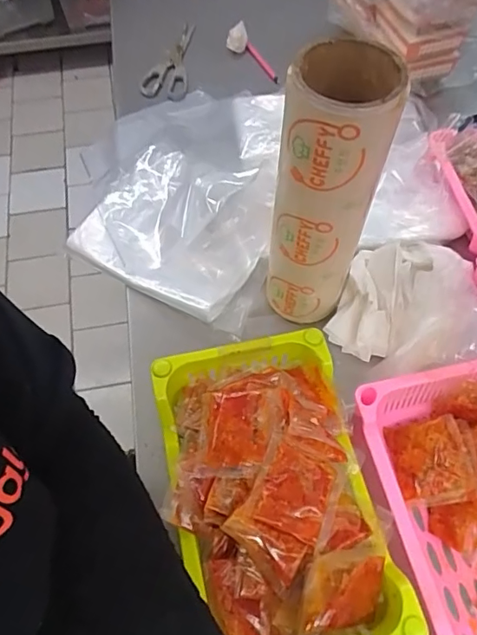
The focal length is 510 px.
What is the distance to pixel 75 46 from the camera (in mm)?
1851

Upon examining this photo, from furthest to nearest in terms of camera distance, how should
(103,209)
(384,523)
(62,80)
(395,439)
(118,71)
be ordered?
(62,80) > (118,71) > (103,209) > (395,439) > (384,523)

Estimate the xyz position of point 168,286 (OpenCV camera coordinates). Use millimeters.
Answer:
(-88, -39, 637)

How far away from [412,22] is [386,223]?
0.308m

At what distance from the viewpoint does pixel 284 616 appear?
1.455 ft

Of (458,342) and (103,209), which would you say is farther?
(103,209)

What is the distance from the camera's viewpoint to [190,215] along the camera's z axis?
66.5 cm

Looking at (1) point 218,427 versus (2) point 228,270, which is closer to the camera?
(1) point 218,427

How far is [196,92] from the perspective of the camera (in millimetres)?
809

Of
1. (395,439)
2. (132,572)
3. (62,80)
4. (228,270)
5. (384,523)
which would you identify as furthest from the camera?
(62,80)

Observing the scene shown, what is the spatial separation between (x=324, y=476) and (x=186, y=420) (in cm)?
15.0

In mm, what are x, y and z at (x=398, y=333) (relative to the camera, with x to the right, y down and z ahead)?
(183, 19, 581)

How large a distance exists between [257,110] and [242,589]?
2.090ft

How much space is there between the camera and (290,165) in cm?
43.6

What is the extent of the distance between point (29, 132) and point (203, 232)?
150.2 cm

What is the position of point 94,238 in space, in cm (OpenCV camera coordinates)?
(-19.3, -10.6, 68.0)

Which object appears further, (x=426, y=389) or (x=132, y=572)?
(x=426, y=389)

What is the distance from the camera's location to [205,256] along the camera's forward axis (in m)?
0.647

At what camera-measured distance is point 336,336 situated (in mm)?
602

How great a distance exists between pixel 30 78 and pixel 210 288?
1.703 meters

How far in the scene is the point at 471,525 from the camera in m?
0.499

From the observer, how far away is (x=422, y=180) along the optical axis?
673mm

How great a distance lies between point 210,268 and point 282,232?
0.154 meters
